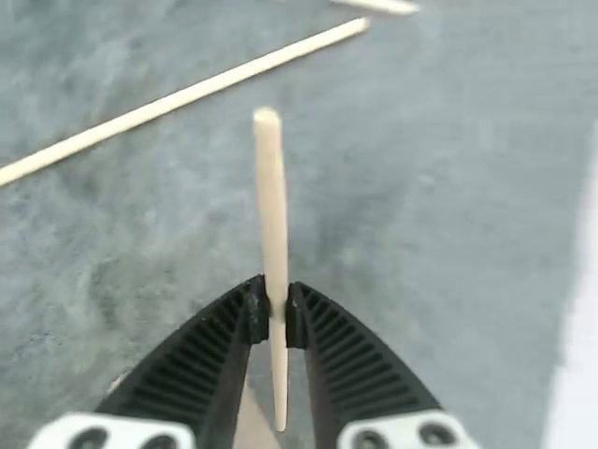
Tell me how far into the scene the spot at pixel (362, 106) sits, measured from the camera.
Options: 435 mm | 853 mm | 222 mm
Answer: 222 mm
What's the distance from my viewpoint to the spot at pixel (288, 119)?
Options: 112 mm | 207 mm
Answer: 207 mm
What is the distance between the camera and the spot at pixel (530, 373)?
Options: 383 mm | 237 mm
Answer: 383 mm
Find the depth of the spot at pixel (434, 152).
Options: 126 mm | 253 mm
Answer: 253 mm
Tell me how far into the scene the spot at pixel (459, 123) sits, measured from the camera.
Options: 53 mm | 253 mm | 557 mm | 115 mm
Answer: 253 mm
